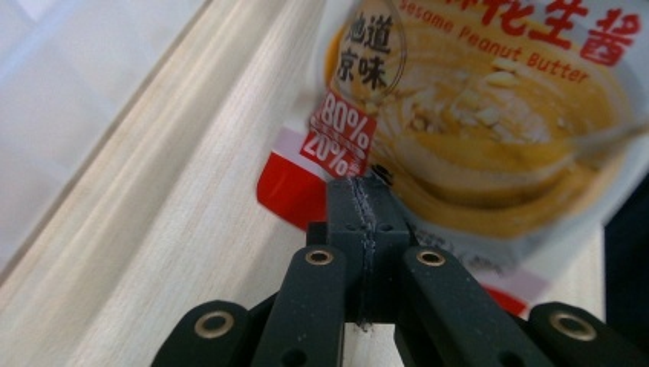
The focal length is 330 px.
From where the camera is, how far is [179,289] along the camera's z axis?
0.106 m

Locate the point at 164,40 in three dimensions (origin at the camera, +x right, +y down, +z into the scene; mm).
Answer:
(-61, -55, 127)

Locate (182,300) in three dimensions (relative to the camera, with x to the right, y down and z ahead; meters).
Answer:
(-0.045, 0.038, 0.105)

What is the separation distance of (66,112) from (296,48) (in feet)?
0.301

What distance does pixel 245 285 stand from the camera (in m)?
0.109

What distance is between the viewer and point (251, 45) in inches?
5.75

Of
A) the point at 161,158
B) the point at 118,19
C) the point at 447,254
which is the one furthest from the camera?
the point at 161,158

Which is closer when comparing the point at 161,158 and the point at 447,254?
the point at 447,254

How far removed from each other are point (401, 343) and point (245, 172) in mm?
79

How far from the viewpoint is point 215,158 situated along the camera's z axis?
0.408 ft

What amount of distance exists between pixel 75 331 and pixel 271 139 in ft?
0.287

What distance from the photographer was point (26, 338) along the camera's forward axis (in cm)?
9.6

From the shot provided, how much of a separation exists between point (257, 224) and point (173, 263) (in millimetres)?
30

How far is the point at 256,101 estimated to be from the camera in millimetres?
136

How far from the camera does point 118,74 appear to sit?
10.8cm

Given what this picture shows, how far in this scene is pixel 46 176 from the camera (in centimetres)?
9.7

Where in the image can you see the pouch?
(473, 130)

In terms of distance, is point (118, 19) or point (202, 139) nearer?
point (118, 19)
